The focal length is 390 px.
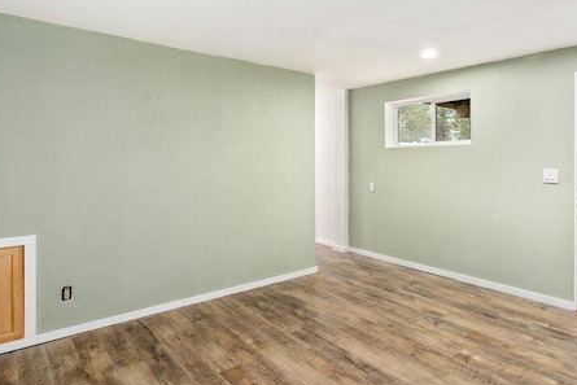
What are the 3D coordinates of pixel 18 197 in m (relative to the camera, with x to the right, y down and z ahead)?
(-1.91, 0.02, 3.06)

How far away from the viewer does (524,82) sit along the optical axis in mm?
3457

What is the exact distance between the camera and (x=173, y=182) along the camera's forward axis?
368 cm

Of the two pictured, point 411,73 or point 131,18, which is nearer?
point 131,18

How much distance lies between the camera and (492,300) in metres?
3.61

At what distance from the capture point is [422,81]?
443 cm

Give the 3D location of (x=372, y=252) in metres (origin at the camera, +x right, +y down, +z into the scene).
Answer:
(1.17, 0.81, 5.29)

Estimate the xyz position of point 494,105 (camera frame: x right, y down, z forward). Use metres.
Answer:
(2.14, -0.90, 3.73)

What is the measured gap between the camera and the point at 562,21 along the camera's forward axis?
8.28 ft

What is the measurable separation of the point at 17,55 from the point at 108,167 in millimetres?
999

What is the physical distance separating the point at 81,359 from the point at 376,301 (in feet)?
7.74

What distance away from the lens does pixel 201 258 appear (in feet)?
12.8

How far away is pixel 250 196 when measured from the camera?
13.7 feet

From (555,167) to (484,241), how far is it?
1053mm

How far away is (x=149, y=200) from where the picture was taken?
11.7 feet

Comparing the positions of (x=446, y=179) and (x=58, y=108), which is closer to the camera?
(x=58, y=108)

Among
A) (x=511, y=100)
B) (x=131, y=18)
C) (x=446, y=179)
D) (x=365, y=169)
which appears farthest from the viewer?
(x=365, y=169)

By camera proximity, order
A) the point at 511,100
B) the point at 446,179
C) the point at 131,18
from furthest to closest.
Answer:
the point at 446,179 → the point at 511,100 → the point at 131,18

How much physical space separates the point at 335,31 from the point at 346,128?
2.63m

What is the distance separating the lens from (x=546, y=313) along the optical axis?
10.7 feet

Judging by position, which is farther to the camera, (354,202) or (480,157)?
(354,202)

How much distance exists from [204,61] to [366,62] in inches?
64.0

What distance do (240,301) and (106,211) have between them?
1.44 meters
